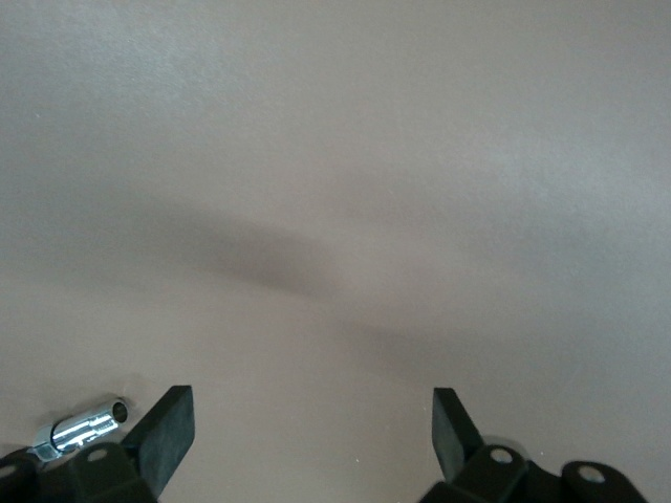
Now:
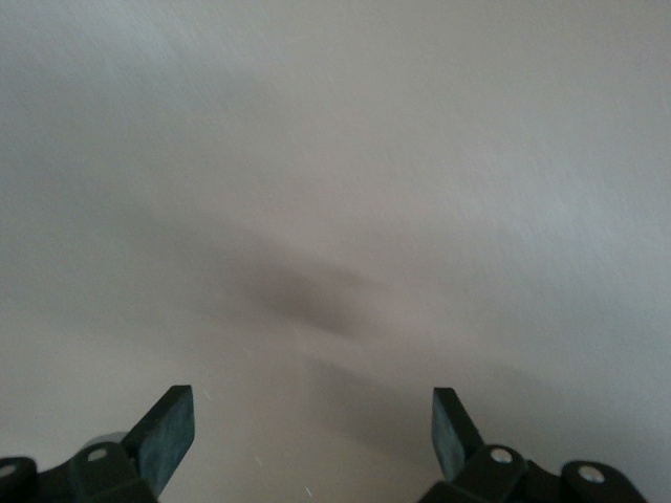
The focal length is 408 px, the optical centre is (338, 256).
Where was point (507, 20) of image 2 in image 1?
[576, 182]
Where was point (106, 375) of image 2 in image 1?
[283, 457]
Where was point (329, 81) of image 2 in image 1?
[445, 238]
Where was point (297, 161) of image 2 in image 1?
[423, 295]
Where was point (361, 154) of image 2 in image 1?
[471, 285]
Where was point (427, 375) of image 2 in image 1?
[526, 430]
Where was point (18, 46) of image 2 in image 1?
[213, 240]
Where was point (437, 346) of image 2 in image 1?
[533, 408]
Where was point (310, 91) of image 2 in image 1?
[432, 246]
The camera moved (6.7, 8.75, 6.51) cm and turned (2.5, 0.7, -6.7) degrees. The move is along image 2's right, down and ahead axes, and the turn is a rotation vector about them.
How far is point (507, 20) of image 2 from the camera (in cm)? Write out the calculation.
Match in image 1: (576, 182)
Lens distortion: small
Corrected for the turn = (576, 182) rotated by (-2.5, -0.7, 6.7) degrees = (574, 228)
Shift in y = 228 - 20 = 208 px
Pixels from centre = 228 - 256 = -28 px
Depth = (focal length * move down - pixels from centre * move ahead) / shift = (408 * 8.75 - (-28) * 6.51) / 208 = (3570 - (-182.28)) / 208 = 3752.28 / 208 = 18.0 cm
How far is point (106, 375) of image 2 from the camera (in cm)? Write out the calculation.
Match in image 1: (283, 457)
Lens distortion: small
Corrected for the turn = (283, 457) rotated by (-2.5, -0.7, 6.7) degrees = (252, 472)
Shift in x = 252 - 106 = 146 px
Pixels from centre = 252 - 338 = -86 px
Depth = (focal length * move right - pixels from centre * move ahead) / shift = (408 * 6.7 - (-86) * 6.51) / 146 = (2733.6 - (-559.86)) / 146 = 3293.46 / 146 = 22.6 cm
